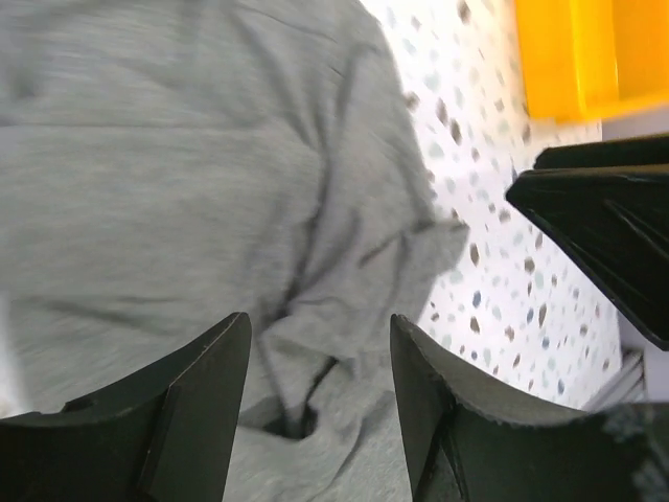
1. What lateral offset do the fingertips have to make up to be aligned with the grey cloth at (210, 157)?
6.7cm to the left.
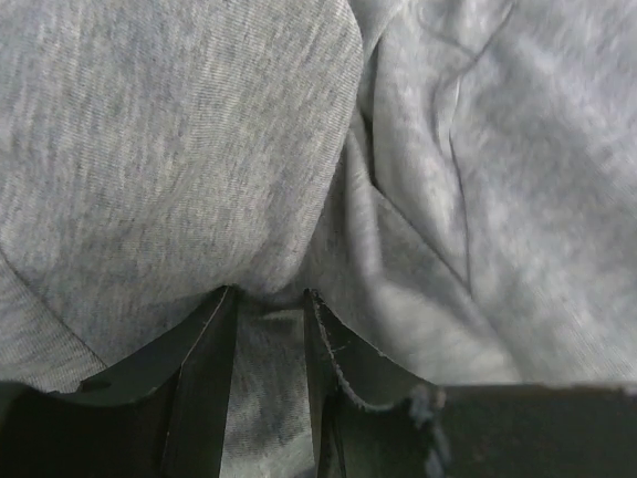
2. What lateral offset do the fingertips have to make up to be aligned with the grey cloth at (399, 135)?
4.3cm to the right.
